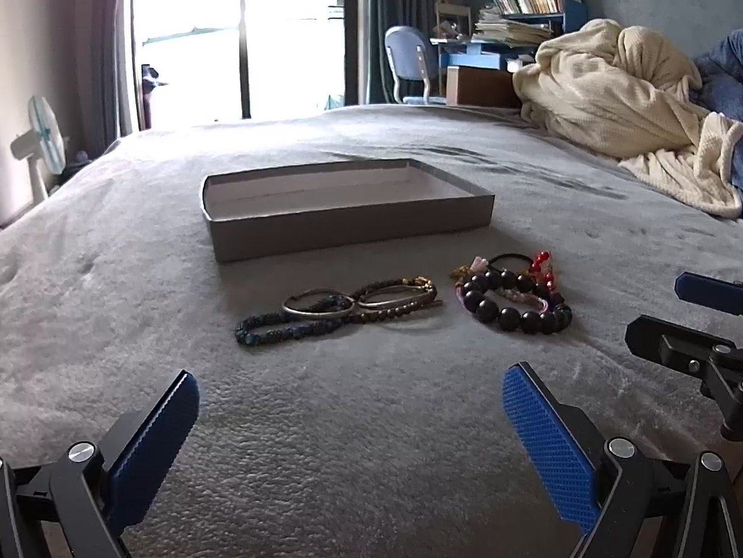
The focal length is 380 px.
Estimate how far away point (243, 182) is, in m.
0.460
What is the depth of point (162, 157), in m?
0.722
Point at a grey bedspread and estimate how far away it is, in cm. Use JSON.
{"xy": [352, 497], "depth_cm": 12.3}
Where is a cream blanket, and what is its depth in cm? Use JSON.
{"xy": [606, 86], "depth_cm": 82.1}
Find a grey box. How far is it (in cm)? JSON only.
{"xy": [281, 217], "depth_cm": 30.2}
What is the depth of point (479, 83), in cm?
128.8
